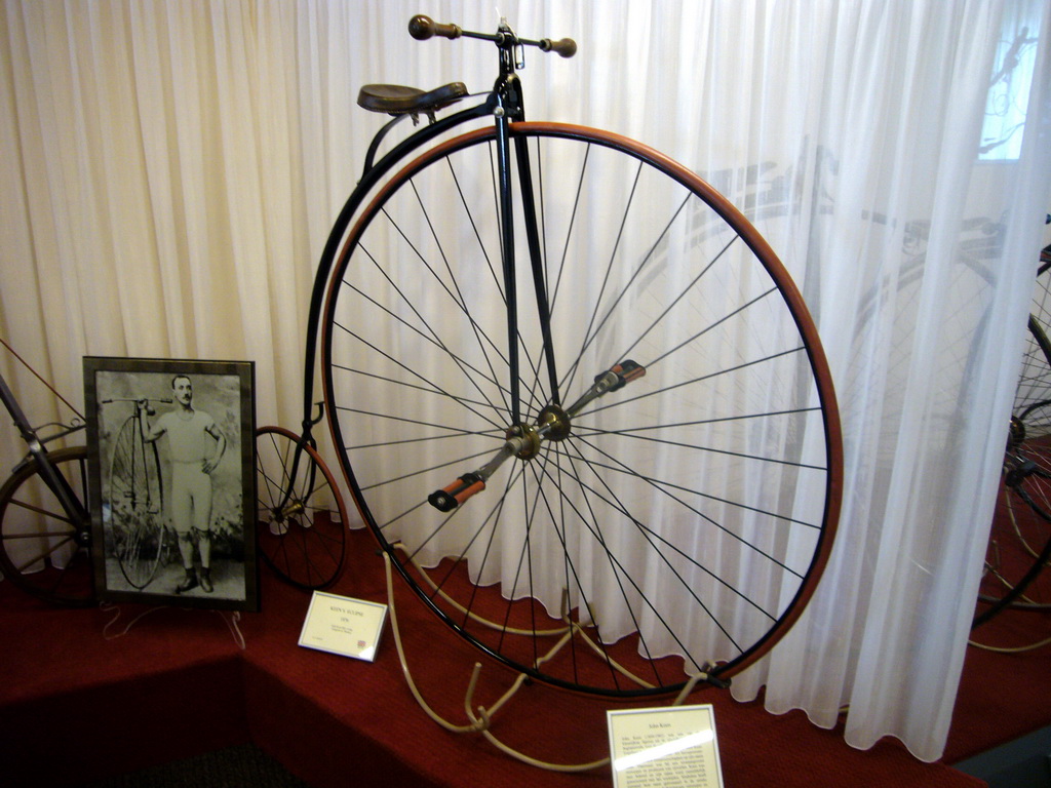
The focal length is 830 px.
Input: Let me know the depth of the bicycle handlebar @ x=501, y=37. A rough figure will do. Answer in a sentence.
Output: The camera is separated from the bicycle handlebar @ x=501, y=37 by 1.8 m.
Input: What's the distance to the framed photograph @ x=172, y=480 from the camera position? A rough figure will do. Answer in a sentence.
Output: The distance from the camera to the framed photograph @ x=172, y=480 is 2.3 m.
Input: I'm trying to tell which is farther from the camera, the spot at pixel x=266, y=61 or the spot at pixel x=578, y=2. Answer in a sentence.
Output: Comparing how far the spot at pixel x=266, y=61 and the spot at pixel x=578, y=2 are from the camera, the farther is the spot at pixel x=266, y=61.
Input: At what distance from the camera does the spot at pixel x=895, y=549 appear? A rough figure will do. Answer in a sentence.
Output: The camera depth at the spot at pixel x=895, y=549 is 1.8 m.
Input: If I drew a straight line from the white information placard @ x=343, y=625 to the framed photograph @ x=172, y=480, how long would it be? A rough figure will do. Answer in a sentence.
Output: Measured point to point, the white information placard @ x=343, y=625 and the framed photograph @ x=172, y=480 are 0.6 m apart.
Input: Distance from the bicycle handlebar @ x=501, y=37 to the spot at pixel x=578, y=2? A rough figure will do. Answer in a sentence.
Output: The 3D distance between the spot at pixel x=578, y=2 and the bicycle handlebar @ x=501, y=37 comes to 0.4 m.
